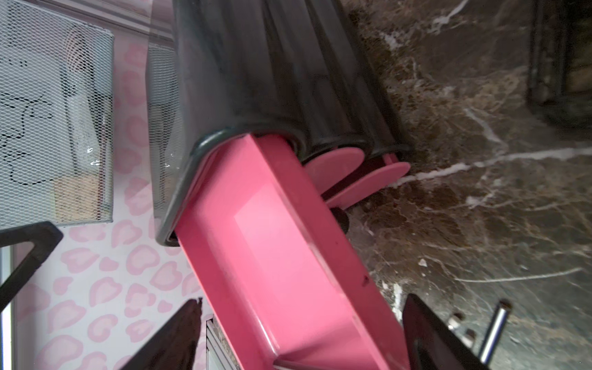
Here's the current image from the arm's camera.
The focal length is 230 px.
### Does the spot at x=503, y=369 lie beyond 0.07 m of the camera? (yes/no)
Yes

### From the camera, how far is the spot at x=509, y=239?
0.164 m

### From this vantage point, how far off is the spot at x=307, y=240?
0.103 m

### Find the difference in distance from the camera, the spot at x=161, y=272 versus the spot at x=242, y=237.
0.412 m

